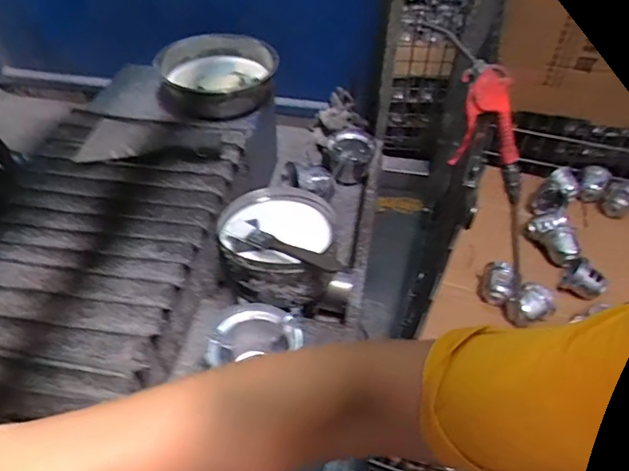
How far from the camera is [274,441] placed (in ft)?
0.94

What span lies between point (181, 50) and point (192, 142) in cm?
22.4

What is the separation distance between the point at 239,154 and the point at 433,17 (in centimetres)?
118.8

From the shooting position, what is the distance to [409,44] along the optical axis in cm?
159.0

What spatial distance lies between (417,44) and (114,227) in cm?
125.1

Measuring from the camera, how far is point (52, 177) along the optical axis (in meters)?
0.68

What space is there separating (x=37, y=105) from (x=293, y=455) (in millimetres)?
1124

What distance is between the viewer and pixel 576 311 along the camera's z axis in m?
1.17

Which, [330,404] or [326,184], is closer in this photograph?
[330,404]

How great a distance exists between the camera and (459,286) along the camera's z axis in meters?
1.25

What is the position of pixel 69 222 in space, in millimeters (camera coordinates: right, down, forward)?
(-302, -16, 628)

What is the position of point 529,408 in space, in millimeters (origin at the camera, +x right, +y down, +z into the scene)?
(108, 86, 254)

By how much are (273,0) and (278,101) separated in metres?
0.21

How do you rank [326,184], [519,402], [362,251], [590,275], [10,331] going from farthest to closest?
1. [590,275]
2. [326,184]
3. [362,251]
4. [10,331]
5. [519,402]

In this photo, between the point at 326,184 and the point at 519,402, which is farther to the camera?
the point at 326,184

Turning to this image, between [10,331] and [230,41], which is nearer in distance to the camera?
[10,331]

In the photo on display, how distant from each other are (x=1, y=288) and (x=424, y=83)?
1353mm

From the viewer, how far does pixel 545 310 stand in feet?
3.65

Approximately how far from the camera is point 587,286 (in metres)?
1.16

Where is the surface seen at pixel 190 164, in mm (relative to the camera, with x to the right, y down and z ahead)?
(-167, -96, 687)

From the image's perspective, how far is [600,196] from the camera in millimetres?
1359

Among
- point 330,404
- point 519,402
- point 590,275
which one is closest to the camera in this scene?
point 519,402

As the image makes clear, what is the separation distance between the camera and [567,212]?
1.36 metres
